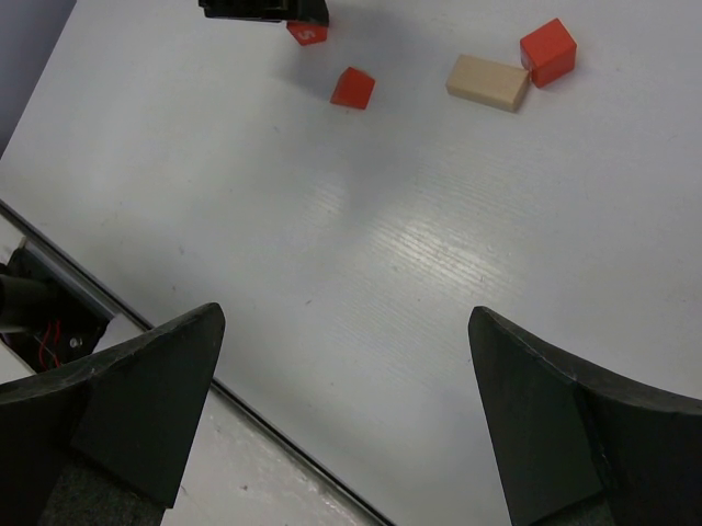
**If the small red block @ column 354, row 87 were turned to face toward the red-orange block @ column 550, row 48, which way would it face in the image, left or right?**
right

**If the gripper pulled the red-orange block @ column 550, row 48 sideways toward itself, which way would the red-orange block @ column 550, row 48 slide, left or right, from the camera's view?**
left

